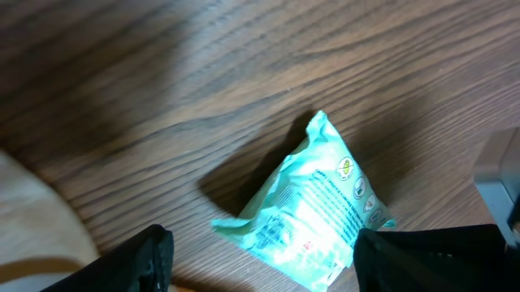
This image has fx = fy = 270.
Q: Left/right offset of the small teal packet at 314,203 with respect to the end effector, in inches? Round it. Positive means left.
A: -1
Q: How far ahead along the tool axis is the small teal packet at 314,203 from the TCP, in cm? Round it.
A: 4
